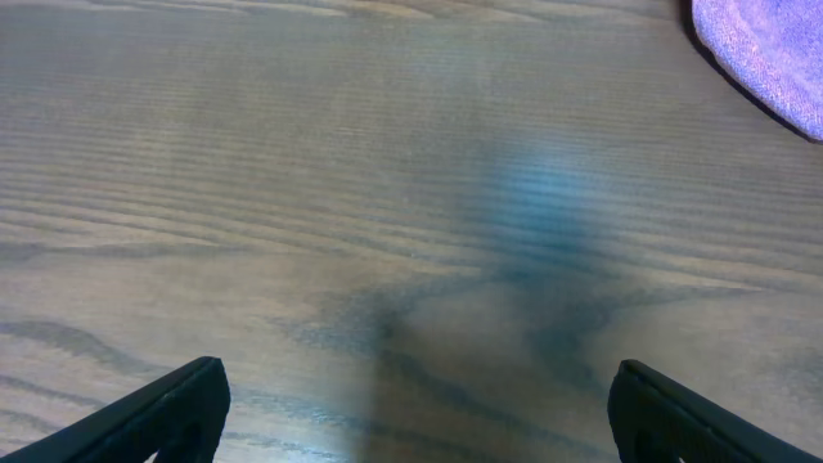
Question: Would lining up on the cloth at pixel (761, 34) mean heading right?
[1] Yes [2] No
Answer: 1

Question: Does the TCP fall short of the cloth after 400 millimetres along its heading?
[1] No [2] Yes
Answer: 1

Question: The cloth: how far above or below the gripper axis, as the wrist camera sees it?
[1] up: 70 millimetres [2] down: 70 millimetres
Answer: 1

